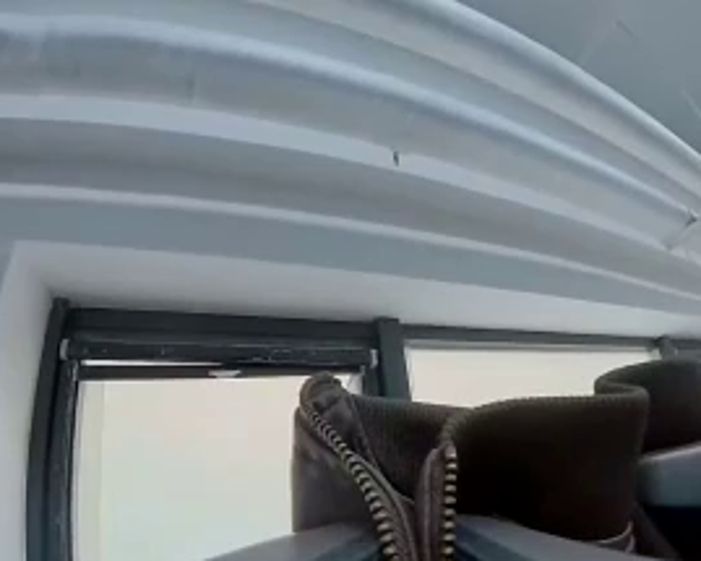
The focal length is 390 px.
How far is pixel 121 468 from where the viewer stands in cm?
88.0

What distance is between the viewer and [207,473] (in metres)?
0.94

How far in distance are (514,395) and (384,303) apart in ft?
2.21

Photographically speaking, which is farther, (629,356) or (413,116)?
(629,356)

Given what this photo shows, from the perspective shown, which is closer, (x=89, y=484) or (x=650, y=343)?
(x=89, y=484)

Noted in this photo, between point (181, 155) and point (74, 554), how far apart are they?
962 millimetres

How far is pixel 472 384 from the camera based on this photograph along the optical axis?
131.8 cm

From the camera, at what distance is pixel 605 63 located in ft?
6.03

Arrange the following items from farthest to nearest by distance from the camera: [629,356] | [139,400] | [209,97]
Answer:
[629,356]
[139,400]
[209,97]

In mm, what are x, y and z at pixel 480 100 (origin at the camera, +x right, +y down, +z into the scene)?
(288, -422, 847)

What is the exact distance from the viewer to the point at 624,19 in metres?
1.61

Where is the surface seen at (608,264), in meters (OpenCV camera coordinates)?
(0.991, -0.083, 1.334)

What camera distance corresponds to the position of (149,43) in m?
0.64

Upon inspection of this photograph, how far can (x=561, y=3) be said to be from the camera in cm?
159.1

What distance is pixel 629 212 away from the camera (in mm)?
1115

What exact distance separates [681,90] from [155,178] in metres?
2.89

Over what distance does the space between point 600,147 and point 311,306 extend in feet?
3.05

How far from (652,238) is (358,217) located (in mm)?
1159

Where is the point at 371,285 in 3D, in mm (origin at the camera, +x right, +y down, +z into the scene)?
(53, 13, 1023)

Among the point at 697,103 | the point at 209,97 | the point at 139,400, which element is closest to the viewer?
the point at 209,97

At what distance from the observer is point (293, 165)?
0.97 metres

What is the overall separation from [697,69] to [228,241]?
281.4 cm

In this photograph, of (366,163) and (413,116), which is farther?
(366,163)
